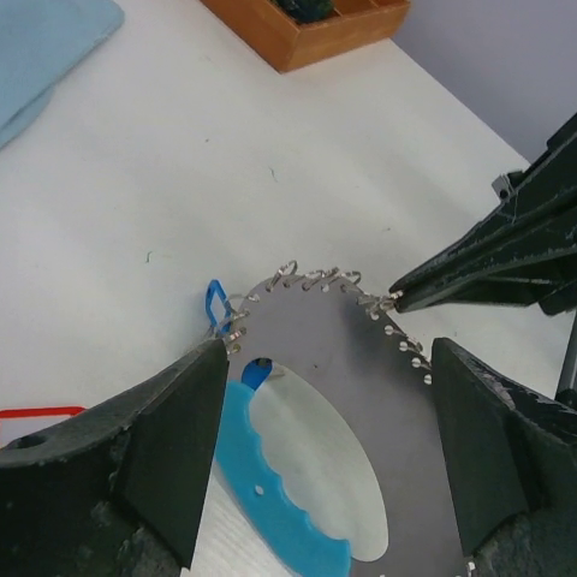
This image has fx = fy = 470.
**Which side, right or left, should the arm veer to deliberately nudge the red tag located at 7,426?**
left

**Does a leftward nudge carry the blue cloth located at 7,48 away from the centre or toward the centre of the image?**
away from the centre

